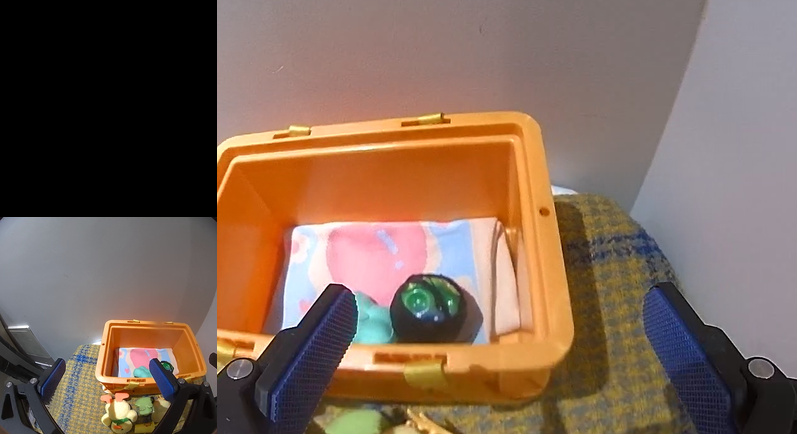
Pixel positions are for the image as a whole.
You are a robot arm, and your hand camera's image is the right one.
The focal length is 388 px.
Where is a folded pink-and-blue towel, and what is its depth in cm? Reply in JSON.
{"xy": [381, 253], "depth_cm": 40.0}
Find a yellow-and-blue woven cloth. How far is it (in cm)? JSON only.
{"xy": [613, 378], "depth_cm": 30.9}
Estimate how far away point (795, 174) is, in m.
0.24
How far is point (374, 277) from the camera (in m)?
0.39
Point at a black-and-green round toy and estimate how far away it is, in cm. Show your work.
Location: (430, 305)
Edge pixels: (389, 308), (467, 308)
Size in pixels = 467 − 389 = 78 px
Actual size ≈ 6.8 cm
Depth = focal length × actual size ÷ size in pixels = 388 × 6.8 ÷ 78 = 33.8 cm
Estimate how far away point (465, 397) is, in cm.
28.3
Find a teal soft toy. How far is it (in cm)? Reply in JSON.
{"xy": [371, 323], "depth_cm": 31.5}
